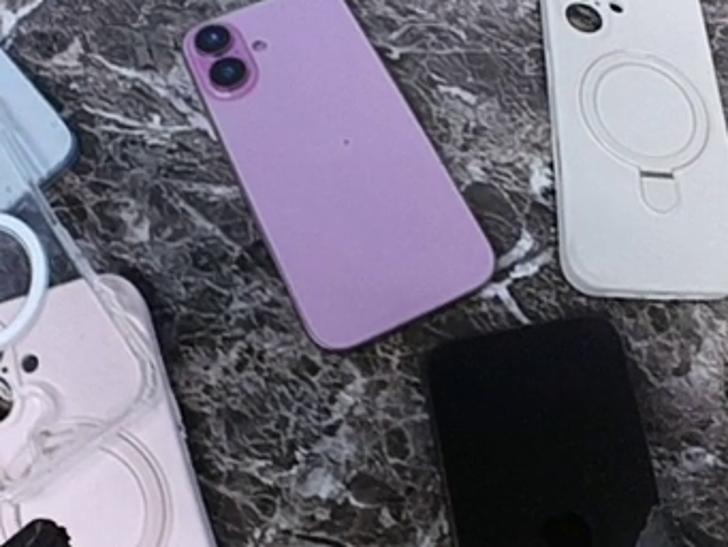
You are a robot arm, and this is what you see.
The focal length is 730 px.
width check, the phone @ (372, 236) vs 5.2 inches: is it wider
No.
